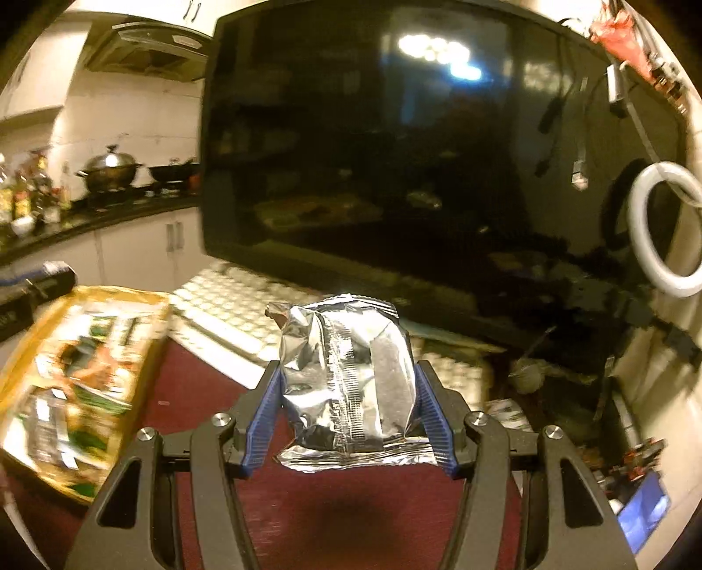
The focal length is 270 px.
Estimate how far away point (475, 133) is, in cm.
21.8
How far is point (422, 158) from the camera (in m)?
0.253
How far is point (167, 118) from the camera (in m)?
1.071
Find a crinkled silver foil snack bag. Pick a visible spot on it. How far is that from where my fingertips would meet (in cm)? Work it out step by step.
Where the fingertips would meet: at (352, 369), depth ≈ 12.9 cm
Crinkled silver foil snack bag: at (349, 390), depth ≈ 10.2 cm
Forward = object depth - fingertip depth = 10.2 - 12.9 = -2.7 cm
Right of the fingertips ≈ -0.1 cm
Down from the fingertips ≈ 0.2 cm
Distance = √(forward² + right² + down²) = √((-2.7)² + (-0.1)² + 0.2²) = 2.7 cm
